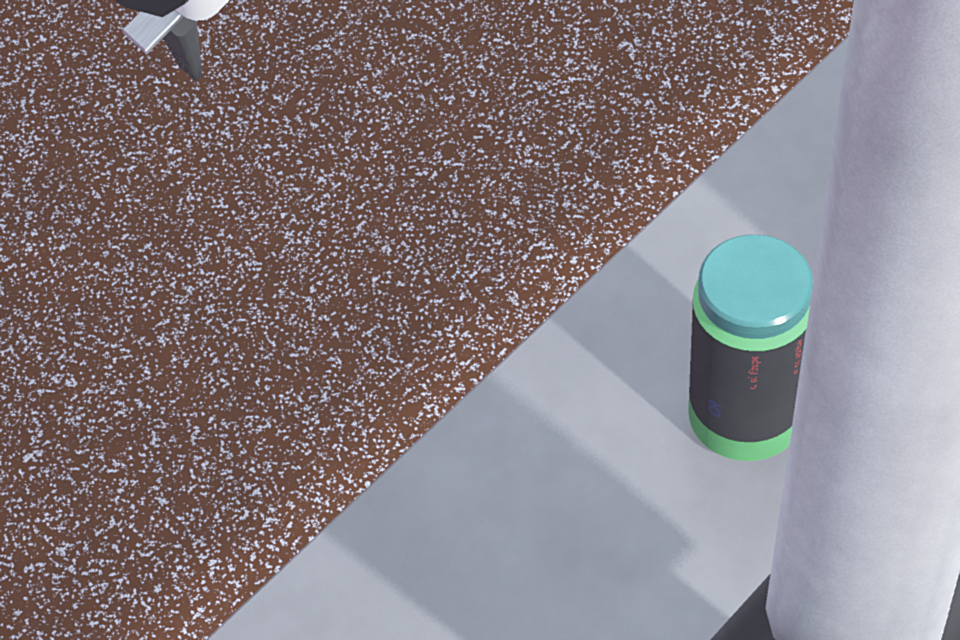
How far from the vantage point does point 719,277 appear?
4.738 feet

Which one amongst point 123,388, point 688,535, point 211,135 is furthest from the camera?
point 211,135

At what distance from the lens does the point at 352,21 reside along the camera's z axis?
116.74 inches

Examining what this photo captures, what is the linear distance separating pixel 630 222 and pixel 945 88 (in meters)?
1.926

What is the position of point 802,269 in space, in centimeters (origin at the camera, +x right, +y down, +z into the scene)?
(17.0, -2.7, 144.5)

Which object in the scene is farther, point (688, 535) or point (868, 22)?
point (688, 535)

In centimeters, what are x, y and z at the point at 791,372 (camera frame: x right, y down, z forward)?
(16.8, 2.8, 147.1)

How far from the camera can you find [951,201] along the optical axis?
0.920 metres

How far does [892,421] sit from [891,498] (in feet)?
0.193

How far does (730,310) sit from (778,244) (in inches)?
1.97

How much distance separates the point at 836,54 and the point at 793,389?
0.301 metres

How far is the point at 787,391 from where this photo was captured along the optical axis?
4.871 feet

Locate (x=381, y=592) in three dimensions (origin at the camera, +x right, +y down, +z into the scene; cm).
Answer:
(-5.4, 15.0, 150.3)

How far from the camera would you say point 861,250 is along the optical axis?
0.969m

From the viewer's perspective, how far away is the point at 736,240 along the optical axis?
1457 millimetres

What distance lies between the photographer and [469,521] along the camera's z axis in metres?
1.526

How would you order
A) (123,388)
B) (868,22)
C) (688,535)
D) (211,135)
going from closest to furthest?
(868,22) → (688,535) → (123,388) → (211,135)

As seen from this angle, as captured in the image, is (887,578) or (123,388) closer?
(887,578)

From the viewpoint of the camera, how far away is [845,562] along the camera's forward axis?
1.142 m

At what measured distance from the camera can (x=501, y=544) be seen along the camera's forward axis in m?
1.517

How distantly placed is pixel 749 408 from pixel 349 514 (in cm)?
23.2

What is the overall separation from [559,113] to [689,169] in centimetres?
15.5
